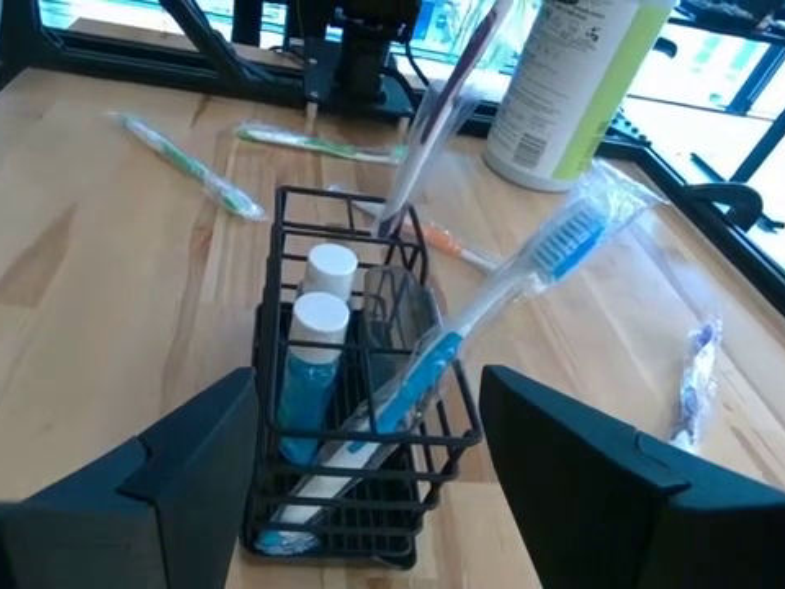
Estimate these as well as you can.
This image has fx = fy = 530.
Operator: If you stuck a marker halfway between the blue bottle seen at (319,310) and the toothbrush seen at (555,251), which side of the marker would the toothbrush seen at (555,251) be on, left or right?
A) right B) left
Robot: A)
Operator: For a narrow frame that holds only half the photo, left or right, which half should go in so the toothbrush seen at (555,251) is excluded?
A) left B) right
Robot: A)
